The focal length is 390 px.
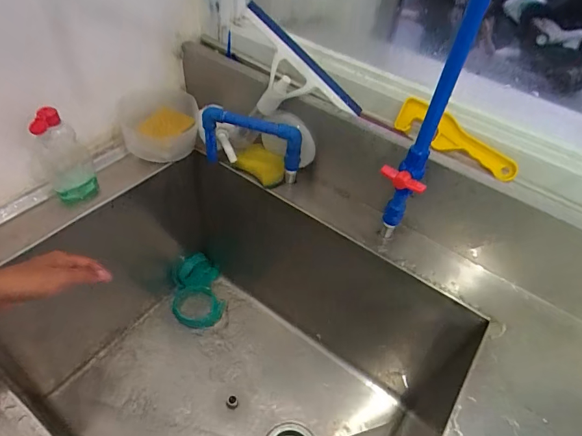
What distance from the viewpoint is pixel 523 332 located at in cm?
63.0

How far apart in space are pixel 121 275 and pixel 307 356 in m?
0.478

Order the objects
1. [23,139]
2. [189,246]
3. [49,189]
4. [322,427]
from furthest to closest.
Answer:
[189,246], [322,427], [49,189], [23,139]

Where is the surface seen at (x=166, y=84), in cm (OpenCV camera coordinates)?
(-25.7, -27.7, 81.2)

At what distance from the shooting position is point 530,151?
1.963 ft

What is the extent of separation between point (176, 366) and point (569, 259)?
768mm

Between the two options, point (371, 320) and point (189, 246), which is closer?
point (371, 320)

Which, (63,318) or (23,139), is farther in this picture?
(63,318)

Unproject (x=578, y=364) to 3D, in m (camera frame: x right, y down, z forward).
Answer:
(0.442, 0.226, 0.606)

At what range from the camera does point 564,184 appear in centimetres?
59.1

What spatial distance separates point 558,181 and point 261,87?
0.506 m

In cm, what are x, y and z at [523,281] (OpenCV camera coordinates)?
(37.3, 10.3, 63.3)

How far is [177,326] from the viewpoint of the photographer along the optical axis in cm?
92.2

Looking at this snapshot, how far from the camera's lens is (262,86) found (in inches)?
28.07

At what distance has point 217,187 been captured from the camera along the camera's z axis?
76.5 centimetres

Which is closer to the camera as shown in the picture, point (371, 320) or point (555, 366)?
point (555, 366)

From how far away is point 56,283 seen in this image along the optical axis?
0.469 metres

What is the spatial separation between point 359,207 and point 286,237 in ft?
0.531

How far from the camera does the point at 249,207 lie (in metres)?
0.764

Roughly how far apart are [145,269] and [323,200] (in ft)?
1.661

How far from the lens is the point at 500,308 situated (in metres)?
0.635

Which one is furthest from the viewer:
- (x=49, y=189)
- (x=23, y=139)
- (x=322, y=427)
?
(x=322, y=427)

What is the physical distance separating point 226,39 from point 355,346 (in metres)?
0.710
